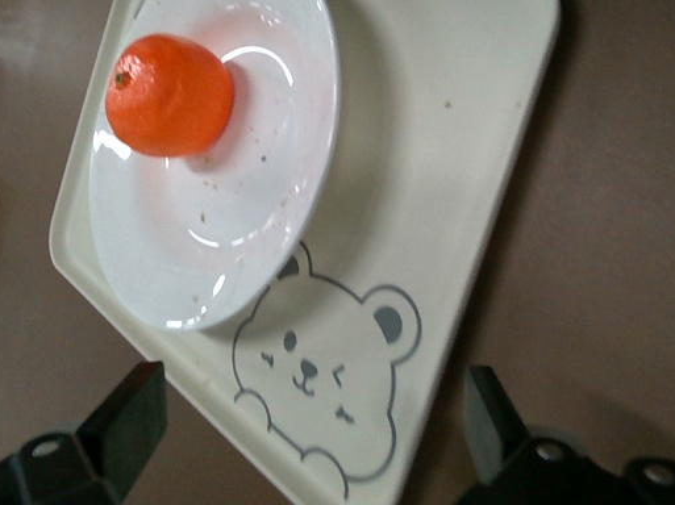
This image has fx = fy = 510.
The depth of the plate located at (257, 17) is 306 mm.
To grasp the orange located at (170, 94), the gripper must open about 70 mm.
